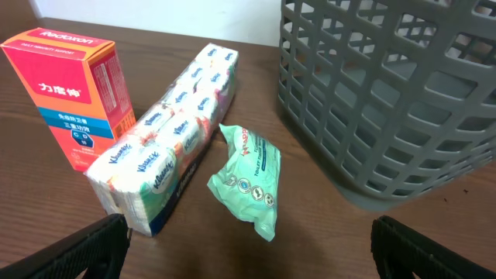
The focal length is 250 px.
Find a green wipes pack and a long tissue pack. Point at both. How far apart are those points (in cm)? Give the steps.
Green wipes pack: at (248, 178), depth ≈ 23.3 cm
Long tissue pack: at (167, 155), depth ≈ 22.4 cm
Offset in the image plane ≈ 7.5 cm
Depth offset = 23.3 - 22.4 = 0.9 cm
Total distance = √(offset in the image plane² + depth offset²) = √(7.5² + 0.9²) = 7.6 cm
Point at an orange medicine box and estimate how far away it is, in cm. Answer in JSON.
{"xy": [70, 92], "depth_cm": 20.5}
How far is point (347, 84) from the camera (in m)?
0.22
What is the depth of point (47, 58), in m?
0.18
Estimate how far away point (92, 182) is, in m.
0.20
